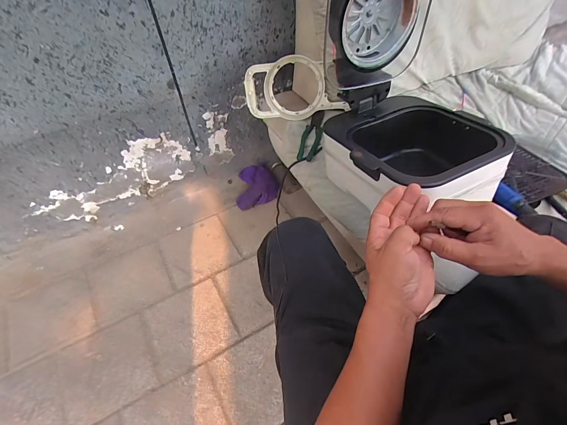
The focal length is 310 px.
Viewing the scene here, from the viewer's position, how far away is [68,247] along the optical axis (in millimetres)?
1140

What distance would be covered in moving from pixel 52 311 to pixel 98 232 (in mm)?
298

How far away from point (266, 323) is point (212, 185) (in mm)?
598

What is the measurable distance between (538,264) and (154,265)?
108.4 cm

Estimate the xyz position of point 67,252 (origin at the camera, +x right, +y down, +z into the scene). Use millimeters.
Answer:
(-781, 146, 1131)

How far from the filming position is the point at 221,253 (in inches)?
45.78

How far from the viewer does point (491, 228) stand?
36.8cm

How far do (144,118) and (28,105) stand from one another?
28.4 centimetres

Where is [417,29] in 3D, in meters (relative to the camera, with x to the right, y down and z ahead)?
(0.303, -0.415, 0.709)

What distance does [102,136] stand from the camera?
0.96m

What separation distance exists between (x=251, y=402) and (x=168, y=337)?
317 millimetres

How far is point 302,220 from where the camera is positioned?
61.5 cm

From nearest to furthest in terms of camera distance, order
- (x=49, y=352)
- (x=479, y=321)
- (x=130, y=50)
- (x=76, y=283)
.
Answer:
(x=479, y=321)
(x=130, y=50)
(x=49, y=352)
(x=76, y=283)

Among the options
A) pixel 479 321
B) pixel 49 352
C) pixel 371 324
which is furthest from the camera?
pixel 49 352

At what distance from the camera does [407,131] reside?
76.4 cm

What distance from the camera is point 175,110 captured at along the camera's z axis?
3.323 ft

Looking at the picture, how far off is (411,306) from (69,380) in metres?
0.99

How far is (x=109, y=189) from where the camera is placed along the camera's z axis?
109.4 centimetres

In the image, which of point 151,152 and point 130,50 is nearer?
point 130,50

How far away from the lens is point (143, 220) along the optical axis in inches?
48.41

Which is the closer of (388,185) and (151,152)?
(388,185)

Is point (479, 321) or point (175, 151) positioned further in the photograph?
point (175, 151)

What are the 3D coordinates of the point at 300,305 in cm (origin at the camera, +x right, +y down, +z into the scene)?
(2.8, 14.9, 50.2)
